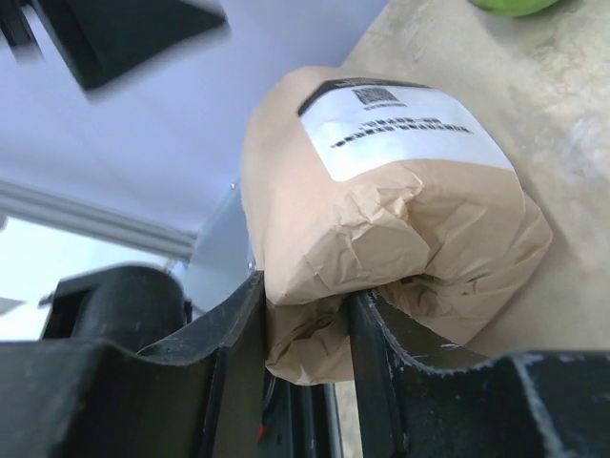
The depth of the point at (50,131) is 44.2 cm.
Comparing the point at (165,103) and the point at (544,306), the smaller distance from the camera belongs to the point at (544,306).
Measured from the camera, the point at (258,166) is 15.8 cm away.
